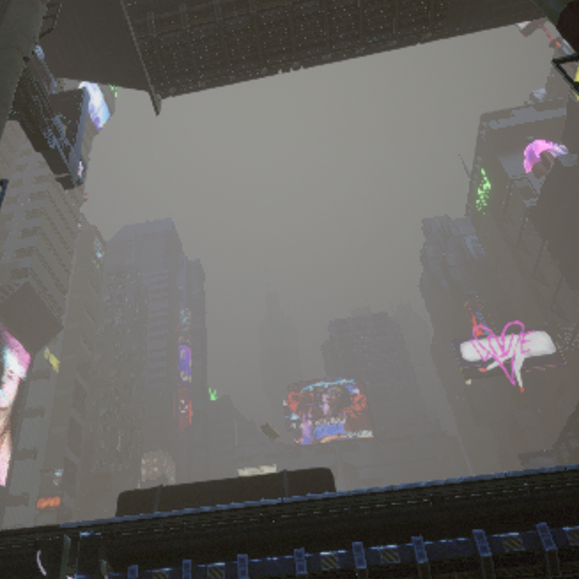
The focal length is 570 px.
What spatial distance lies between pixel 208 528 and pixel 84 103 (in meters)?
18.7

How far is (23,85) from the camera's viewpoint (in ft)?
57.5

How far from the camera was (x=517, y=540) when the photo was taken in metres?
13.8

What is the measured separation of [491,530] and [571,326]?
7589 centimetres

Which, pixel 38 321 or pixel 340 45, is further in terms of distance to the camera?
pixel 38 321

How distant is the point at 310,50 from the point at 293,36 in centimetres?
102

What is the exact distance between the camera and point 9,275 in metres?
57.3

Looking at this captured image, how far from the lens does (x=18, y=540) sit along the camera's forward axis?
14705 millimetres

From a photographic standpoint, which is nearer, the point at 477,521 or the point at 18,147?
the point at 477,521

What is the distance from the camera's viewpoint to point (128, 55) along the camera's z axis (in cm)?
2234

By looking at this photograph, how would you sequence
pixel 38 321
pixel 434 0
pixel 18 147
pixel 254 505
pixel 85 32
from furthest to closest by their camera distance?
pixel 18 147
pixel 38 321
pixel 85 32
pixel 434 0
pixel 254 505

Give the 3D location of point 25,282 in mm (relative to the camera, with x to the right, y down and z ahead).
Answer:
(-27717, -908, 56051)

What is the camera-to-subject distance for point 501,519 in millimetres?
13996

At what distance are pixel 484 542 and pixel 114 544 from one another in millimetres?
8558

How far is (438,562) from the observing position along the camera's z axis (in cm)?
1411

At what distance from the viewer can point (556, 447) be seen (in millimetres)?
56559

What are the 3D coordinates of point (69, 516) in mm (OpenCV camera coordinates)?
(-31029, 31092, 78534)

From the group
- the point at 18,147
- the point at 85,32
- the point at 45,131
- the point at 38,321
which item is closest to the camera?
the point at 45,131

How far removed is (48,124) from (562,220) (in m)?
62.1

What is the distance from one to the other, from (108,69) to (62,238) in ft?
159

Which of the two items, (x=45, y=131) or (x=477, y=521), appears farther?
(x=45, y=131)

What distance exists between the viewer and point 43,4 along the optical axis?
57.3ft

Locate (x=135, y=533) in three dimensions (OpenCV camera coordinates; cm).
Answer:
(-393, 597, 1426)
